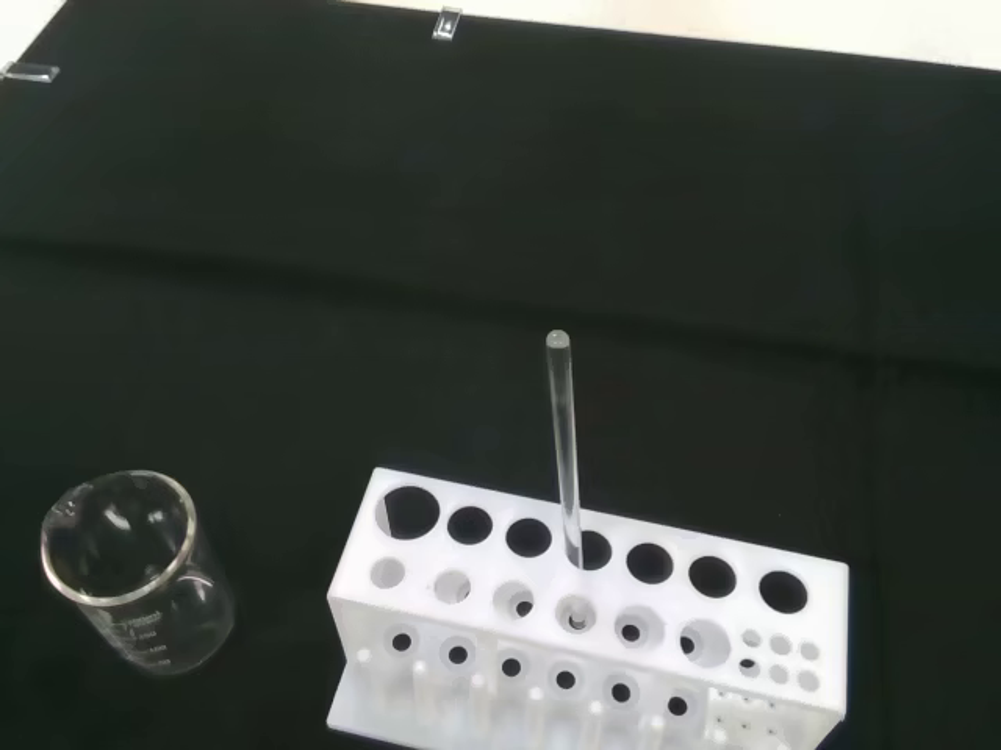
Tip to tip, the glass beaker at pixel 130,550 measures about 11.1 centimeters.
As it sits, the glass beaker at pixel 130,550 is 9.5 centimeters tall.
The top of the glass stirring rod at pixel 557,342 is 24.4 centimeters above the table.
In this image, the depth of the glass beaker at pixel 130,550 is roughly 47.9 centimeters.
